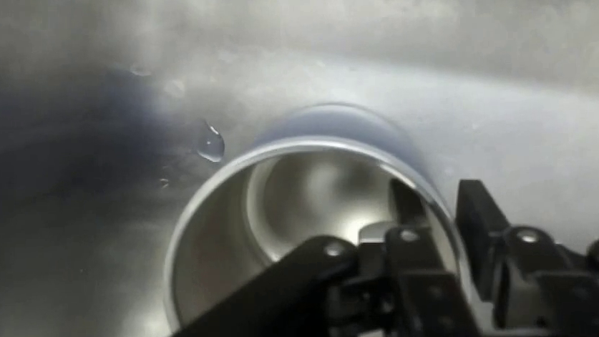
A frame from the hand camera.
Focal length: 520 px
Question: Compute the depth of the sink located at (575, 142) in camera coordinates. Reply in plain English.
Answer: That's 0.220 meters.

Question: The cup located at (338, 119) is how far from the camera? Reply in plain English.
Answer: Maybe 0.219 meters.

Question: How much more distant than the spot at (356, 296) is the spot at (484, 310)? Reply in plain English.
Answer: About 0.121 meters further away.

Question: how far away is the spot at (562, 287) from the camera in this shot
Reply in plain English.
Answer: It's 0.096 meters away.

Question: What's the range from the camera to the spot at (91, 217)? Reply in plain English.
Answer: 0.247 meters, roughly.

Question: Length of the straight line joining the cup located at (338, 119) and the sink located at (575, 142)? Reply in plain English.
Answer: About 0.104 meters.

